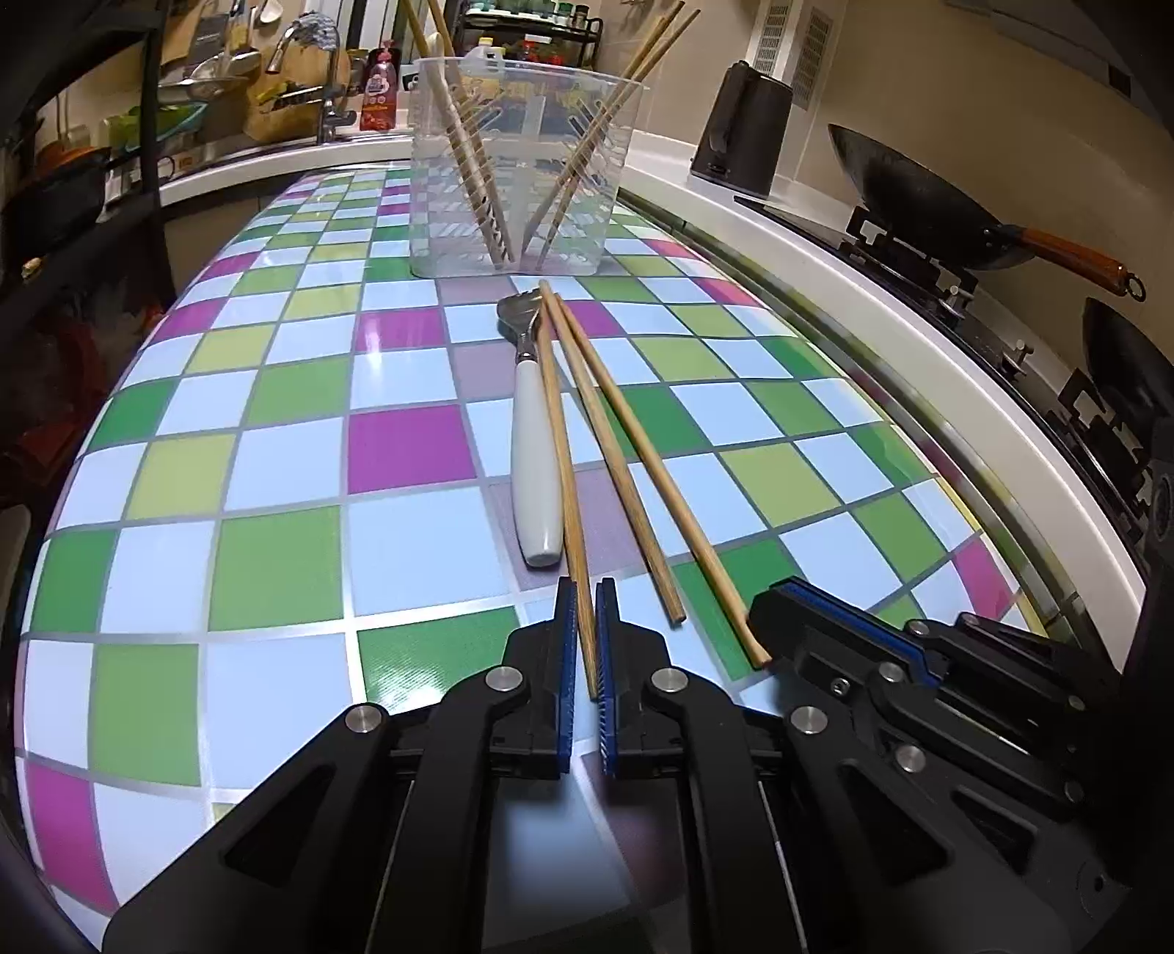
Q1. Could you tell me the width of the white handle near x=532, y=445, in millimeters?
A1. I'd put it at 16 millimeters.

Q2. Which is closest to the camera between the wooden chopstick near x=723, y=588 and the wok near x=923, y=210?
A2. The closer one is the wooden chopstick.

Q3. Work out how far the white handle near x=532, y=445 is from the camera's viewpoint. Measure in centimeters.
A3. Roughly 16.0 centimeters.

